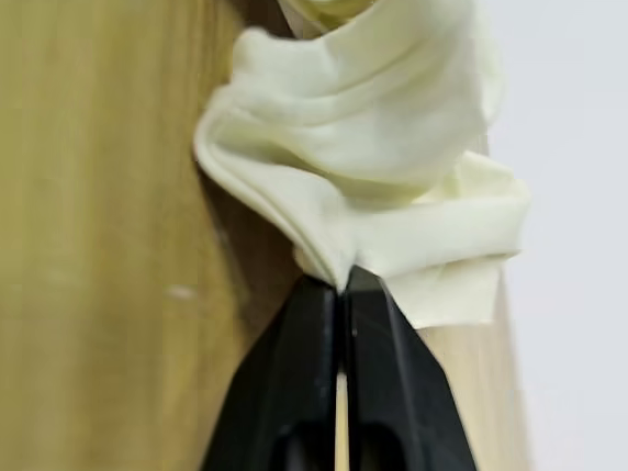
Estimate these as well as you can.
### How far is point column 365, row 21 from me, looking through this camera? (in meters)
0.096

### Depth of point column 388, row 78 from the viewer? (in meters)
0.099

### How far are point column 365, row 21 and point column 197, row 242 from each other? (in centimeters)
7.8

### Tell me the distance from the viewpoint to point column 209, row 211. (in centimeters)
9.7

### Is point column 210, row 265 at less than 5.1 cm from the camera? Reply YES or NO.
NO

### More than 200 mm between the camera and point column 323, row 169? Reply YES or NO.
NO

